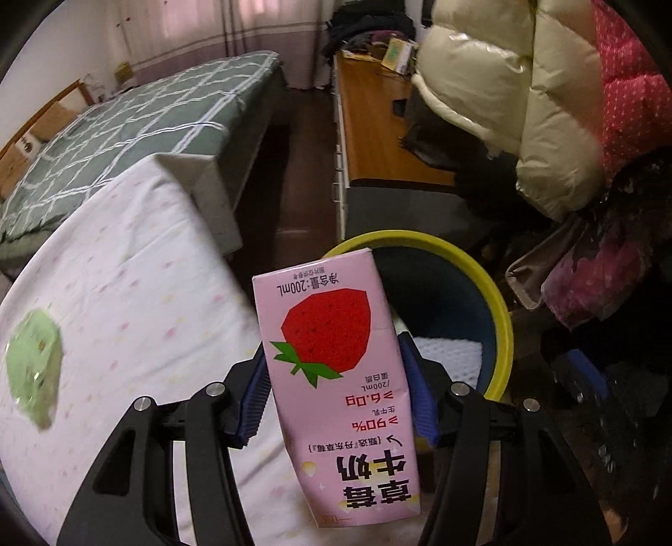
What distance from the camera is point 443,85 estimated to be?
236 millimetres

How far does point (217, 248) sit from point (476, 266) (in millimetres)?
287

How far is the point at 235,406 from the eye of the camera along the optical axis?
0.071 metres

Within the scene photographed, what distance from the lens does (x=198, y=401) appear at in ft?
0.217

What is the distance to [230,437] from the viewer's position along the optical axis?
0.197 ft

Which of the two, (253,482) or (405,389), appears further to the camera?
(253,482)

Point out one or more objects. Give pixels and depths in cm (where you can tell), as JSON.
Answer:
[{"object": "bed", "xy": [126, 125]}, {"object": "bin", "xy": [502, 327], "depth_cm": 24.0}, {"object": "wooden desk", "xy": [378, 125], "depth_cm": 67.6}, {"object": "table", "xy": [126, 294], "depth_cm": 18.9}]

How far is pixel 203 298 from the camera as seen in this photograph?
0.636 ft

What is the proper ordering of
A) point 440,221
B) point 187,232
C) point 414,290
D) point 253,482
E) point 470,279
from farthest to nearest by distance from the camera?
point 440,221 → point 414,290 → point 470,279 → point 187,232 → point 253,482

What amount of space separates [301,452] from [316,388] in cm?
2.8

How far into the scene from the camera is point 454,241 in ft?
2.300

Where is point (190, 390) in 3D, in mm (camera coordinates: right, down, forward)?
(-106, 84, 156)

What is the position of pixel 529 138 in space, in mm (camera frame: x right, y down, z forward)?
(199, -140, 176)

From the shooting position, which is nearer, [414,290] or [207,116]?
[414,290]

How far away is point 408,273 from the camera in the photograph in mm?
325

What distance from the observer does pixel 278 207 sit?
1.364 meters

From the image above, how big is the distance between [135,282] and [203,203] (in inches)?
9.74

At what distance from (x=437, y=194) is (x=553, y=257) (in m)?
0.360
